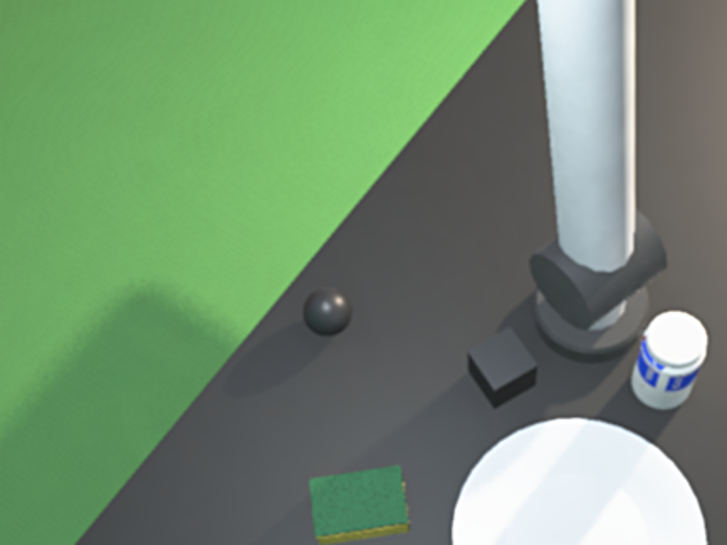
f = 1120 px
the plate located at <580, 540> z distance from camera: 1.2 m
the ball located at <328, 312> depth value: 1.3 m
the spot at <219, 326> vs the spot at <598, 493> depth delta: 1.0 m
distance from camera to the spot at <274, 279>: 2.2 m
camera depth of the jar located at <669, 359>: 1.1 m
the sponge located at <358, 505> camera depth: 1.2 m
